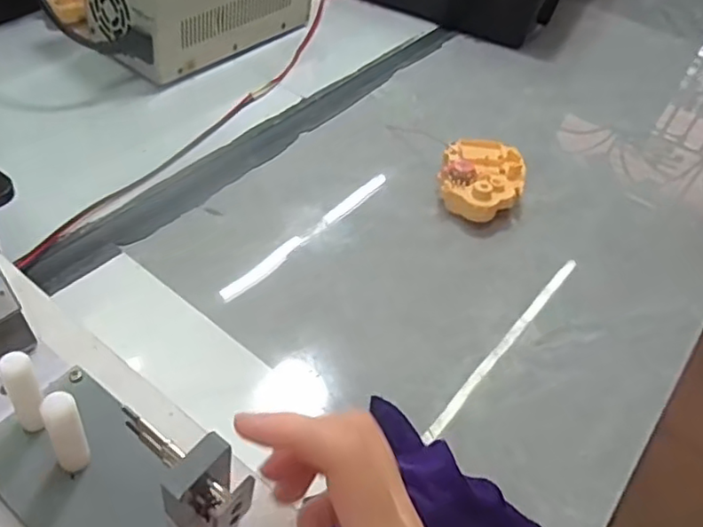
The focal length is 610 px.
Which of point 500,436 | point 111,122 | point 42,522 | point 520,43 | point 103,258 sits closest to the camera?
point 42,522

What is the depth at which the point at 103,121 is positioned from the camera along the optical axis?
60.0cm

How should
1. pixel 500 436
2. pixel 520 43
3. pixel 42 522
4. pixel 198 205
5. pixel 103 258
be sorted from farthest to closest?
1. pixel 520 43
2. pixel 198 205
3. pixel 103 258
4. pixel 500 436
5. pixel 42 522

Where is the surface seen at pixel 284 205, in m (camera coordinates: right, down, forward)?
(-0.062, -0.053, 0.548)

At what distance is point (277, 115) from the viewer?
64.4 centimetres

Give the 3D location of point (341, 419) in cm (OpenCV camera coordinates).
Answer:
(-0.4, 5.5, 21.7)

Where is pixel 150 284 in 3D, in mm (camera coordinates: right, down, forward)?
(-159, 17, 462)

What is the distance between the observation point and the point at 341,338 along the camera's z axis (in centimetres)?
45.3

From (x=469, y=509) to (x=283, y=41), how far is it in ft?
1.959

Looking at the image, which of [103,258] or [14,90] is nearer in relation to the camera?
[103,258]

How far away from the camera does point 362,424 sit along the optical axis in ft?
0.737

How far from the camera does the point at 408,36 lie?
31.40 inches

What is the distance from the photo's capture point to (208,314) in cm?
44.9

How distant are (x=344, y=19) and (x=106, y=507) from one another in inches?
27.22

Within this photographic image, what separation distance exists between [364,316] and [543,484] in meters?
0.162

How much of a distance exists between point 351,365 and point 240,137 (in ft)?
0.949

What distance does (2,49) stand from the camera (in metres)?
0.646

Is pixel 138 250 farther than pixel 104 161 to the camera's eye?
No

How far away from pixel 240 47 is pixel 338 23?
0.495 feet

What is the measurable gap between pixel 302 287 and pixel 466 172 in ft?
0.645

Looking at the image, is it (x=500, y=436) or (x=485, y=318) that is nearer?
(x=500, y=436)

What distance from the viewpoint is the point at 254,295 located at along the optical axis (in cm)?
46.6

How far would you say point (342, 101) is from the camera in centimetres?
68.1
